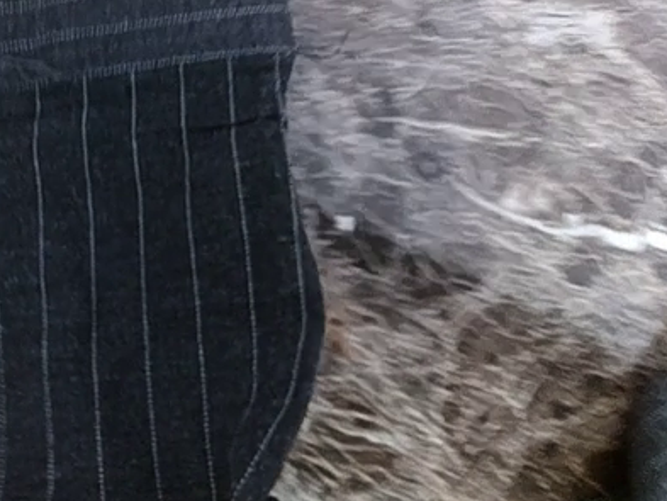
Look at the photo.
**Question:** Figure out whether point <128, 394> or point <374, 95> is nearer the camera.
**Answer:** point <128, 394>

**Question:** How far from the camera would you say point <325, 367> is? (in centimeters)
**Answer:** ~13.6 centimeters

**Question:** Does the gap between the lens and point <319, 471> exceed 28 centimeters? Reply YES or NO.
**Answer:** NO

